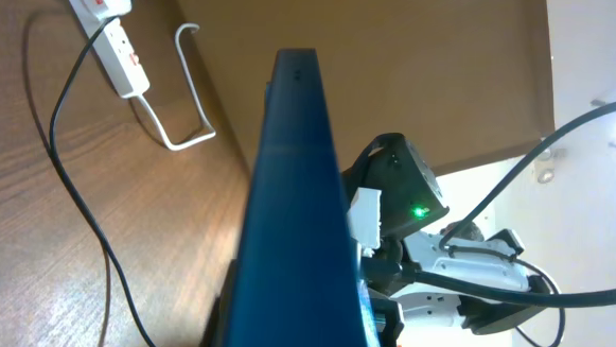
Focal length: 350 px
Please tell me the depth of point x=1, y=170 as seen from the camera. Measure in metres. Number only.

0.28

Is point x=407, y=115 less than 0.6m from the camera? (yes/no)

no

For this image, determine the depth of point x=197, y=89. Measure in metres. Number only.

0.76

